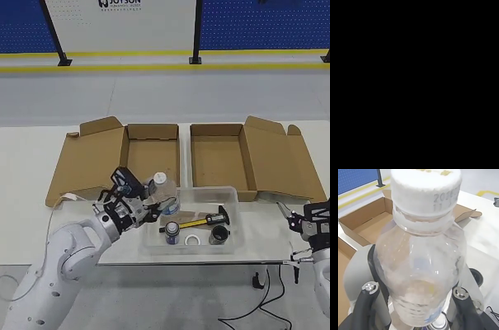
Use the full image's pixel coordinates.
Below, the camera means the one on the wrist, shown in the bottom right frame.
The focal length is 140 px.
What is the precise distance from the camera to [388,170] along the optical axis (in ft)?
9.356

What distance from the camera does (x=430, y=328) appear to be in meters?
0.250

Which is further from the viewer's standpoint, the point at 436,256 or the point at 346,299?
the point at 346,299

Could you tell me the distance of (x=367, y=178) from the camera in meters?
2.604

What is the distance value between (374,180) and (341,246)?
8.796 ft

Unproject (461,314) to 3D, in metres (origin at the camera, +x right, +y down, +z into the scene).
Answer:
(0.024, 0.037, 0.079)

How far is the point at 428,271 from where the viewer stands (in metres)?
0.085

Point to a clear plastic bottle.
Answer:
[421,254]

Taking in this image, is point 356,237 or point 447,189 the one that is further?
point 356,237

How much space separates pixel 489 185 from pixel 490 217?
8.464 feet

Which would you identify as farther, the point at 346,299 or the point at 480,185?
the point at 480,185

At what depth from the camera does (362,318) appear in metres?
0.074

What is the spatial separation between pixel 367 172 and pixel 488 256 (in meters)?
2.796

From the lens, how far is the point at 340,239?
1.396 ft

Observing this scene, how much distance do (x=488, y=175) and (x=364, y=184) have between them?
2.547m

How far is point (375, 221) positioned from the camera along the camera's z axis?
0.594 m

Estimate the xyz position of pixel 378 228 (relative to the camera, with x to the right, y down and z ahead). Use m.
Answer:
(-0.156, -0.082, 0.564)

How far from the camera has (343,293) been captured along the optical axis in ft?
1.208
